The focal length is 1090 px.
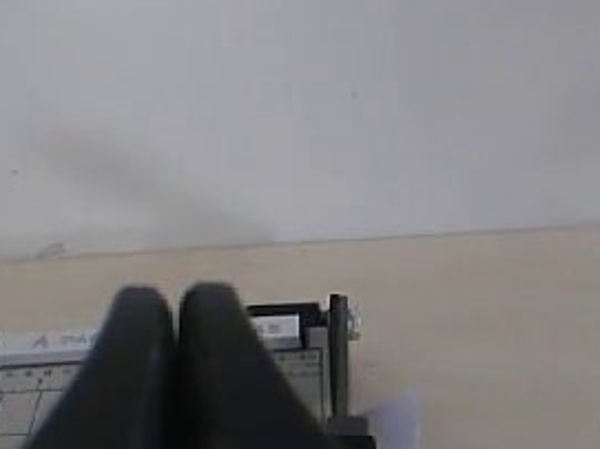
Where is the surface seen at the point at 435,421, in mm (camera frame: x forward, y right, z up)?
(575, 65, -95)

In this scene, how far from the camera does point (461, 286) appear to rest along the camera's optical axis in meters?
0.668

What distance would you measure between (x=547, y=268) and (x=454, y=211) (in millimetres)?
66

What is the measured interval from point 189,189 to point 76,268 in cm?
9.4

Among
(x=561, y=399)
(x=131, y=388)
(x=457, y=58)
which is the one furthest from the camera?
(x=457, y=58)

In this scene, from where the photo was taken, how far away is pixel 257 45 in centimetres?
64.8

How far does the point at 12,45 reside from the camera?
652mm

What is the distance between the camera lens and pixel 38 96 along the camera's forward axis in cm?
67.2

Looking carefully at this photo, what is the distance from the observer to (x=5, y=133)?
0.688 m

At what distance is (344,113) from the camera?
2.204 feet

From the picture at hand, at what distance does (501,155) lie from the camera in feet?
2.247

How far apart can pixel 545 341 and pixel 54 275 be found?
0.307 meters

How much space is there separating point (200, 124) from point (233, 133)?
0.070 feet

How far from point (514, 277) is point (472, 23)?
15.1 centimetres

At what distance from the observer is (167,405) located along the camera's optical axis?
0.313 feet

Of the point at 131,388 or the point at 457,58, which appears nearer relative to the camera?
the point at 131,388

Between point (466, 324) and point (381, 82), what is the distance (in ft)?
0.476

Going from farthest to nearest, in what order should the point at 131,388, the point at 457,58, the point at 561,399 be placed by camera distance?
the point at 457,58 → the point at 561,399 → the point at 131,388

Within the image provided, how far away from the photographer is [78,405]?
92mm

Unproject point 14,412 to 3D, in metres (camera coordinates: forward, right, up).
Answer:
(0.549, -0.141, -0.092)

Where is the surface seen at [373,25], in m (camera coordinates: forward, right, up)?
(0.638, 0.043, 0.116)

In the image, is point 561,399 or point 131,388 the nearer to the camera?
point 131,388
